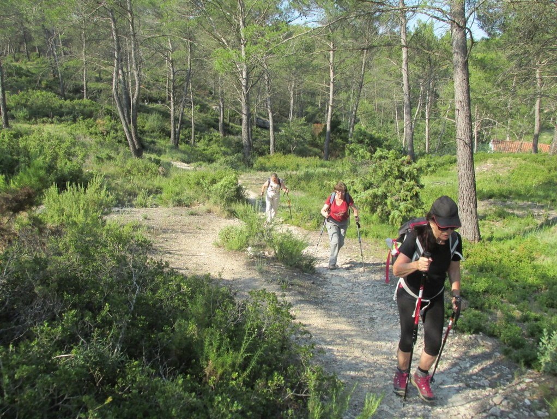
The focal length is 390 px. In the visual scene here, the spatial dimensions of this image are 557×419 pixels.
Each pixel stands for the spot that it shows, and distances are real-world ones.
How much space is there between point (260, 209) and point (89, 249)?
6.91 m

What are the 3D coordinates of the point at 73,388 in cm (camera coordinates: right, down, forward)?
(-123, 107, 233)

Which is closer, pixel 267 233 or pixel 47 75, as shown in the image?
pixel 267 233

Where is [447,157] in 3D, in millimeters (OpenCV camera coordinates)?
(8456, -2609, 19469)

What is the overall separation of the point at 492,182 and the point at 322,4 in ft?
29.4

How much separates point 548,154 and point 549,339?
1639cm

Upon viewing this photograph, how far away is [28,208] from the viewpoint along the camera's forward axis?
559 centimetres

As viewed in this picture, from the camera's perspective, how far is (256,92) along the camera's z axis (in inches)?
1666

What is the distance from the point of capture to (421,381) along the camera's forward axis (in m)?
3.62

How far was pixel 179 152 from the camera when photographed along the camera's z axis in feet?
79.7

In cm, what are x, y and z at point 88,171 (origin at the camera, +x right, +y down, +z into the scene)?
(-528, -107, 1077)

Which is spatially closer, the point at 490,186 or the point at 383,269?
the point at 383,269

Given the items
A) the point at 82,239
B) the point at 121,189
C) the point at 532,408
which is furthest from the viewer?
the point at 121,189

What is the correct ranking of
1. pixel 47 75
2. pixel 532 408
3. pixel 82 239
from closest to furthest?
pixel 532 408
pixel 82 239
pixel 47 75

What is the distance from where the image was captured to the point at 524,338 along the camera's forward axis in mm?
4590

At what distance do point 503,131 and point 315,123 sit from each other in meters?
23.8

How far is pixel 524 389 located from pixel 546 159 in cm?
1594

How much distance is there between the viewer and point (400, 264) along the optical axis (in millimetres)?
3289

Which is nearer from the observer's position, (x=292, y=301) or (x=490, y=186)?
(x=292, y=301)

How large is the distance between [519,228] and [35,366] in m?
9.91

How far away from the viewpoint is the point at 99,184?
8.23 metres

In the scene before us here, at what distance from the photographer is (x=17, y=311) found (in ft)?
9.99

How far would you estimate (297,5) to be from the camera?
58.1 ft
